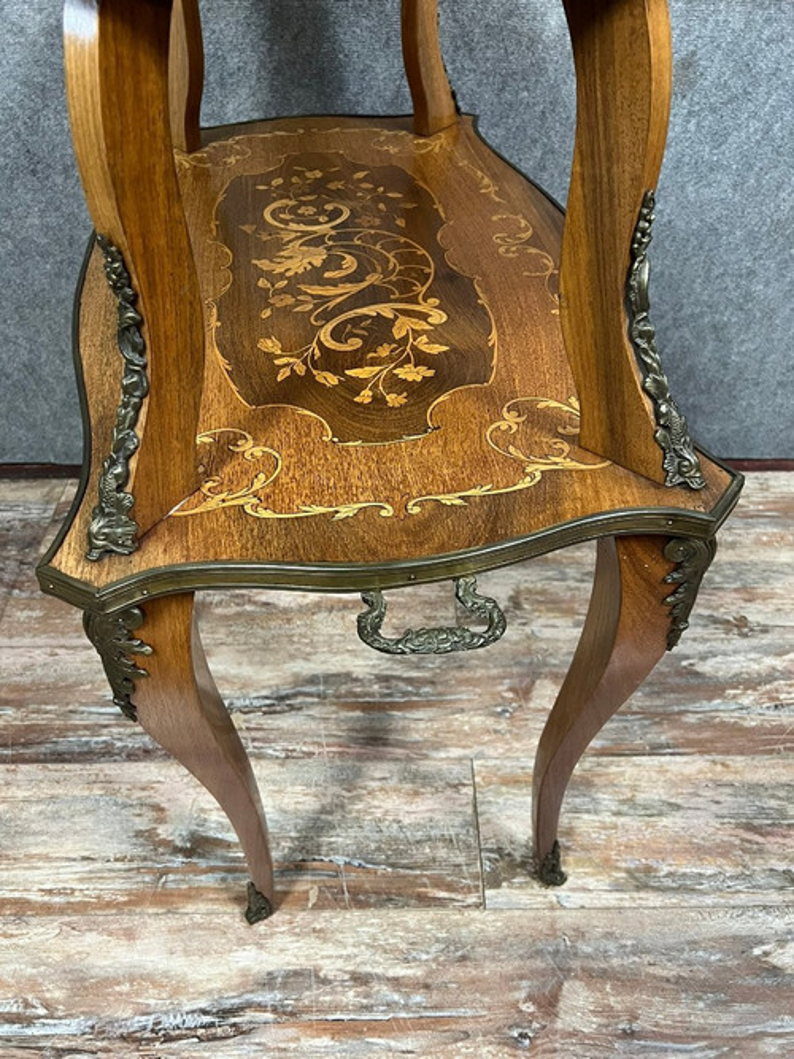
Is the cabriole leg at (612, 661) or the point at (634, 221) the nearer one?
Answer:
Going with the point at (634, 221).
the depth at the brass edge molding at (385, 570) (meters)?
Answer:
1.05 metres.
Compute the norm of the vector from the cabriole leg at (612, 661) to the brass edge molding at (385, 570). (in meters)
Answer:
0.23 metres
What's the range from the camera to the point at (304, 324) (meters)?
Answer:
1.23 metres.
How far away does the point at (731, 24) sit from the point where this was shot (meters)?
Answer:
Estimated at 1.59 metres.
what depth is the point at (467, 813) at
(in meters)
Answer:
It's roughly 1.50 metres from the lens.
